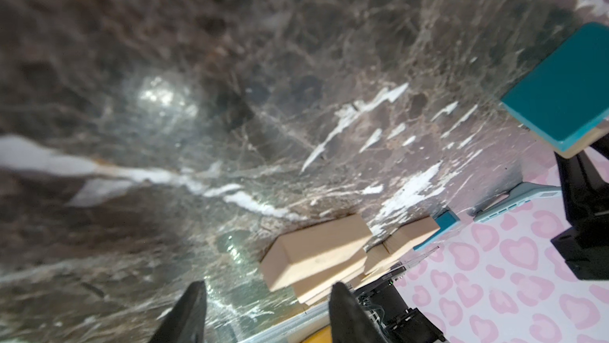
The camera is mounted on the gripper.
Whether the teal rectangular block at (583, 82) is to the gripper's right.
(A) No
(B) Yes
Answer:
B
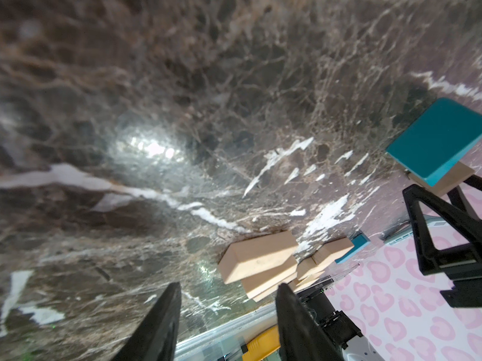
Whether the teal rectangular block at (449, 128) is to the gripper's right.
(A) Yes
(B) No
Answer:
A
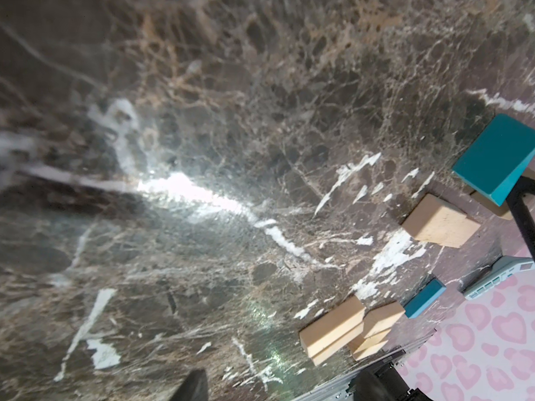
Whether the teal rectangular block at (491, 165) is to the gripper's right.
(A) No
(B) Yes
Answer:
B
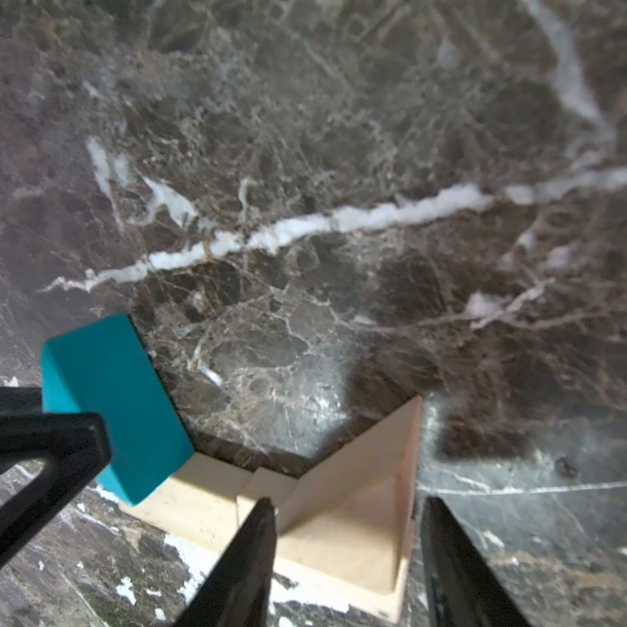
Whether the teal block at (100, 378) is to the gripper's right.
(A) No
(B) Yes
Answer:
A
